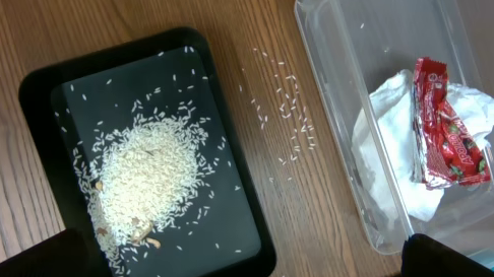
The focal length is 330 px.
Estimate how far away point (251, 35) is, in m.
0.37
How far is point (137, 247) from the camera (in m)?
0.36
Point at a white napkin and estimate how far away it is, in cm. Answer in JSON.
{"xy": [482, 111], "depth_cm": 34.4}
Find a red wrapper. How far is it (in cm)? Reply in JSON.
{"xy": [450, 160], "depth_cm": 33.2}
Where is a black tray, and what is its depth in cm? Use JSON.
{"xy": [203, 271], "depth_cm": 36.9}
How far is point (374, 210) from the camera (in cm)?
38.1
